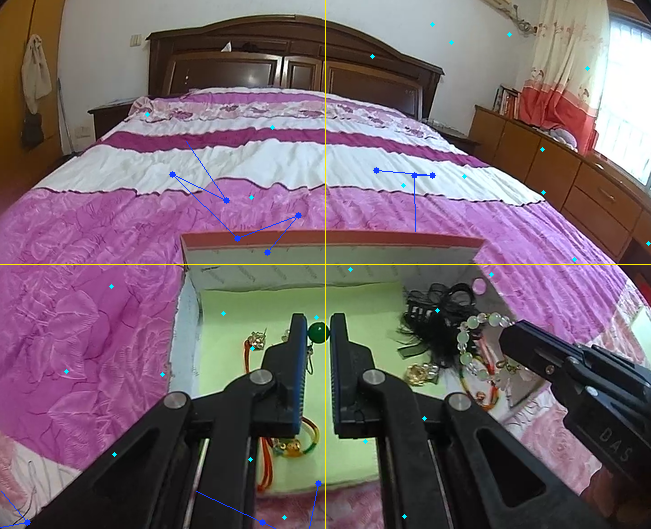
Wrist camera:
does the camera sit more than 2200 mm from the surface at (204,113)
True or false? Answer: False
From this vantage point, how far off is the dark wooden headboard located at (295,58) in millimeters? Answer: Close to 1375 mm.
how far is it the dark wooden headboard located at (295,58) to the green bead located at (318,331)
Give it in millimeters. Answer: Roughly 1820 mm in a straight line.
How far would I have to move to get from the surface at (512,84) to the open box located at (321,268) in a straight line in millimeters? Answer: That's roughly 2834 mm.
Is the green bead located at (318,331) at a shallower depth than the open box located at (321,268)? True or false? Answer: True
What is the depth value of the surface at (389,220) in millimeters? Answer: That's 398 mm.
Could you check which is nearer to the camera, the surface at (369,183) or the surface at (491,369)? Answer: the surface at (491,369)
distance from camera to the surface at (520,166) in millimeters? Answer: The camera is 1510 mm from the surface at (520,166).
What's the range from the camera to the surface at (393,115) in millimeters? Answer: It's roughly 1357 mm from the lens.
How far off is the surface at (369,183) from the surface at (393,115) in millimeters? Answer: ~1108 mm
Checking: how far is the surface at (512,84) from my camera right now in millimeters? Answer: Estimated at 1725 mm.
